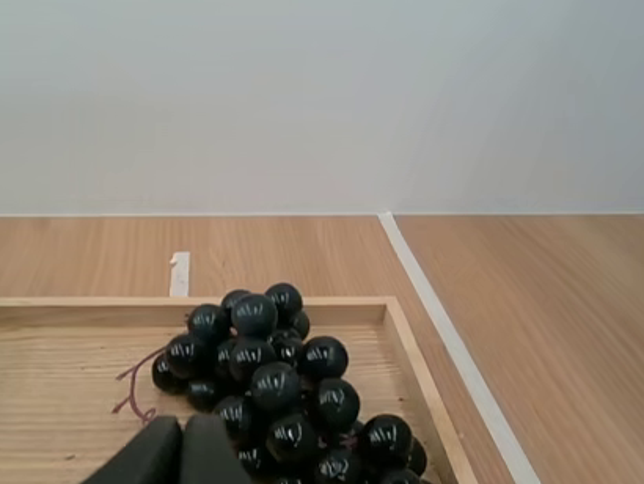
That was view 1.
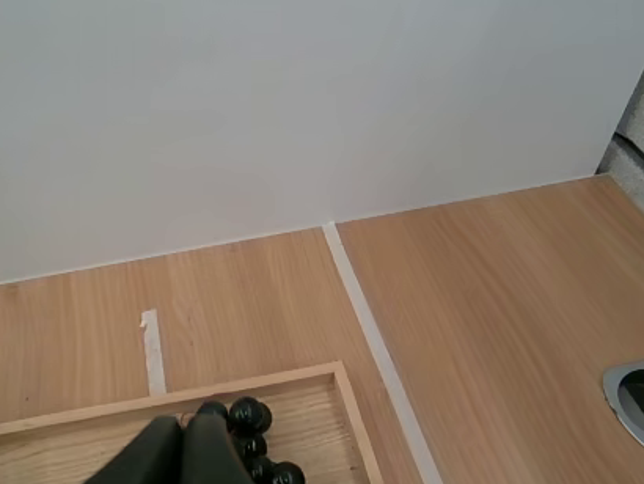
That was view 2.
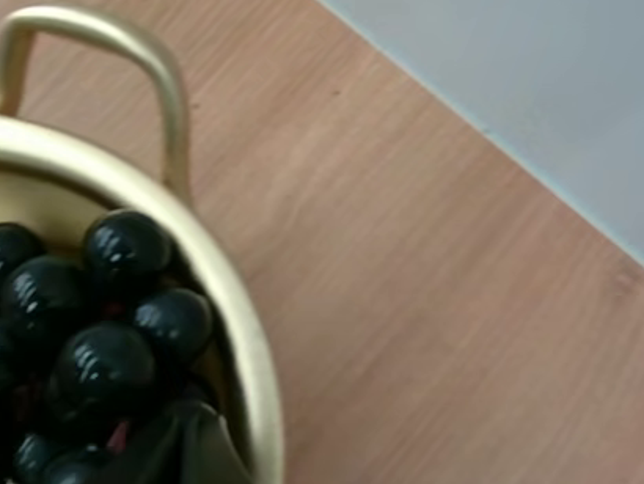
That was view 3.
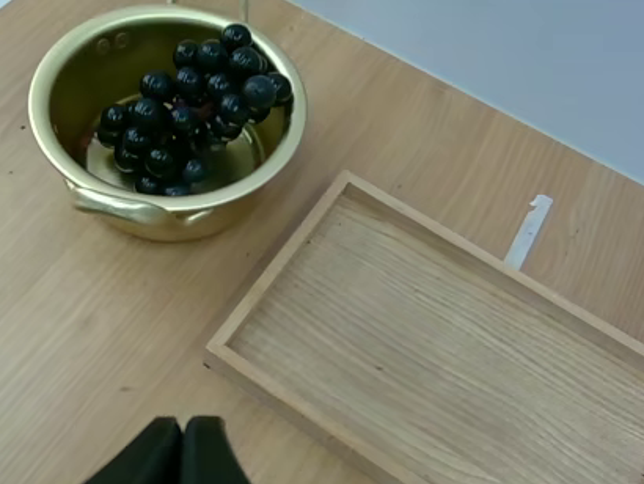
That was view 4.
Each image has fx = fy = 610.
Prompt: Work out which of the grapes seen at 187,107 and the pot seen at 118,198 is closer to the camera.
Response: The pot

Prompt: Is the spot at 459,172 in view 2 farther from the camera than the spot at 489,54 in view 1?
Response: Yes

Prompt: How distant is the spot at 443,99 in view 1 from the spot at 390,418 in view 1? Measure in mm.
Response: ~297 millimeters

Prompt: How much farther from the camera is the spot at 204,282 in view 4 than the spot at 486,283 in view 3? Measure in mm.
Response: 151 millimeters

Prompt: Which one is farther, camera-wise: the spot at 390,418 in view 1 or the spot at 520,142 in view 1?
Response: The spot at 520,142 in view 1

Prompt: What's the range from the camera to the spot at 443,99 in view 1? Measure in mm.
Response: ~475 millimeters

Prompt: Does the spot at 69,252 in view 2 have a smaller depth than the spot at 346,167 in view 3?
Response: No

